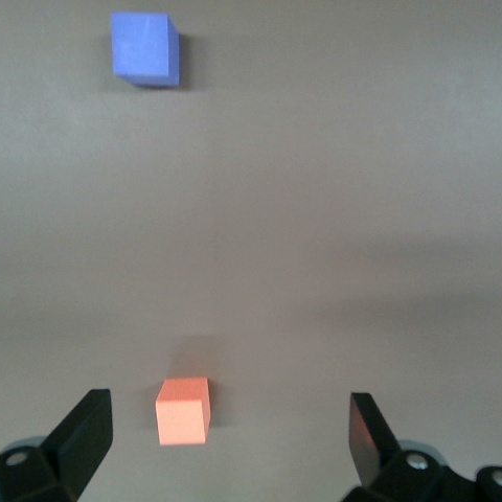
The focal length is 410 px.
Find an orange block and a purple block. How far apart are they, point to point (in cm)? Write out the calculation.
Orange block: pixel (183, 410), depth ~ 51.6 cm
Purple block: pixel (143, 49), depth ~ 41.9 cm
Offset in the image plane ~ 41.5 cm
Depth offset = 51.6 - 41.9 = 9.7 cm
Straight-line distance = sqrt(offset in the image plane**2 + depth offset**2) = sqrt(41.5**2 + 9.7**2) = 42.6 cm
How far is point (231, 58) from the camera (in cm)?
47.6
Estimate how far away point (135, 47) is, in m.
0.418
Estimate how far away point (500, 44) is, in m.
0.477
